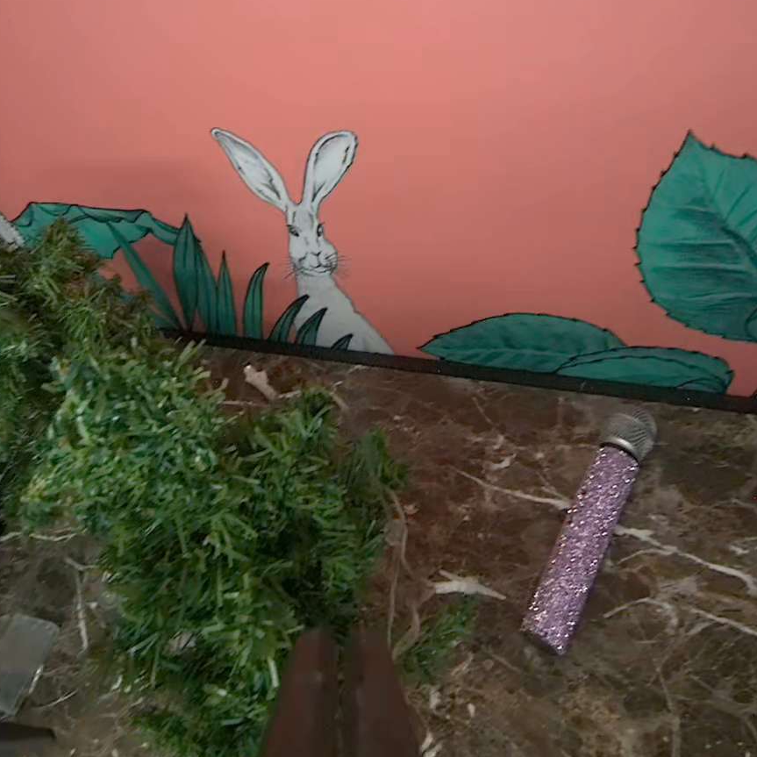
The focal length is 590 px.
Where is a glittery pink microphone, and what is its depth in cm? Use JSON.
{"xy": [627, 435], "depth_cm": 56.2}
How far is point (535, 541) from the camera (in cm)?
55.9
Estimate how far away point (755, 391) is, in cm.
62.7
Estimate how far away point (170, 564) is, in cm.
27.5
